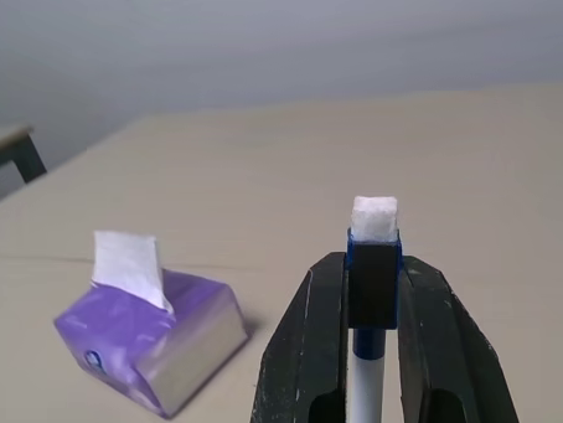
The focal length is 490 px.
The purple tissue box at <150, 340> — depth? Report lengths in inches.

14.2

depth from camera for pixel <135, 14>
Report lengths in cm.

163.2

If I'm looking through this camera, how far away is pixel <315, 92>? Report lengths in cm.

152.4

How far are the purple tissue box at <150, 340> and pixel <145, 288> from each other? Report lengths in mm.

46

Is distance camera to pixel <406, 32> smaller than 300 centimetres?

Yes.

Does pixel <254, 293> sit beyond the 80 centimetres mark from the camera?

No.

